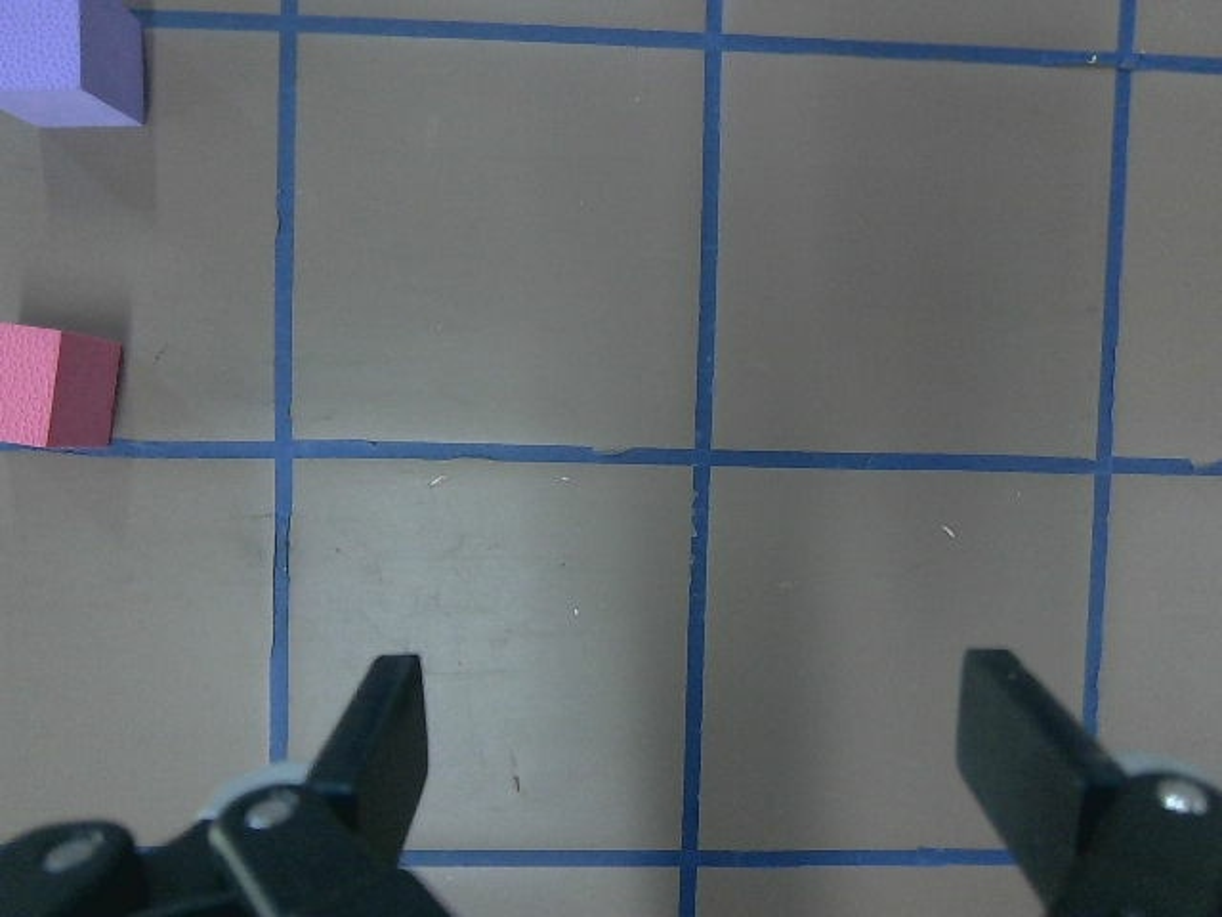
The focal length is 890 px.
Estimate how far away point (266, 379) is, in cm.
50.6
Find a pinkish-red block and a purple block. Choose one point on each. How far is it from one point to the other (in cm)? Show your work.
Pinkish-red block: pixel (58, 388), depth ≈ 44.8 cm
Purple block: pixel (75, 63), depth ≈ 43.9 cm
Offset across the image ≈ 16.1 cm
Depth offset = 44.8 - 43.9 = 0.9 cm
Straight-line distance = √(offset across the image² + depth offset²) = √(16.1² + 0.9²) = 16.1 cm
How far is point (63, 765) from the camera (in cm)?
51.0
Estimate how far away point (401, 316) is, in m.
0.508
